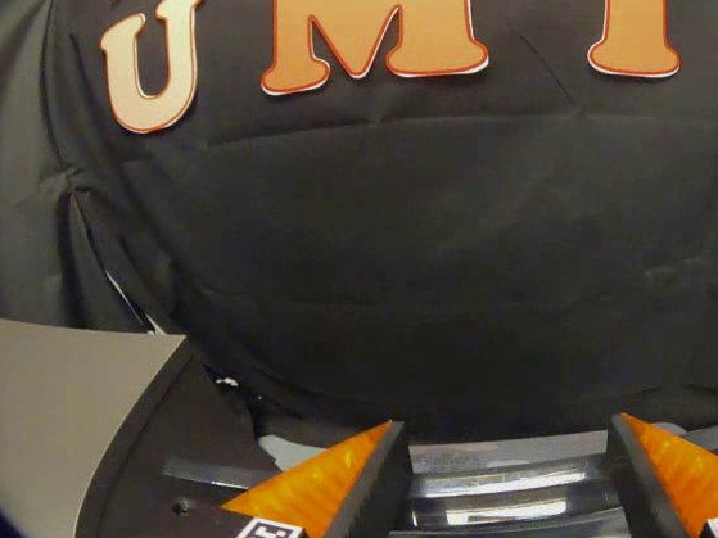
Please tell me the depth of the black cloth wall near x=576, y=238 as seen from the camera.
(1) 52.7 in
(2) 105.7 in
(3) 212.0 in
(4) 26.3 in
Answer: 4
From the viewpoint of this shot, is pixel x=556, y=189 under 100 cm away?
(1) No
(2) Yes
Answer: 2
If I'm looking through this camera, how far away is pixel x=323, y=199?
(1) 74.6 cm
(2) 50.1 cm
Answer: 1
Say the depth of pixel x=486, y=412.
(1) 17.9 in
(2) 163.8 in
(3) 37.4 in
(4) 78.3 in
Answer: 3
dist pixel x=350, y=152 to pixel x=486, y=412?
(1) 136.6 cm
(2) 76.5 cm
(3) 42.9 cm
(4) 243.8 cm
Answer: 2
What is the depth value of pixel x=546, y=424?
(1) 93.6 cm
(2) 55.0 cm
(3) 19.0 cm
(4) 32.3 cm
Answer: 1
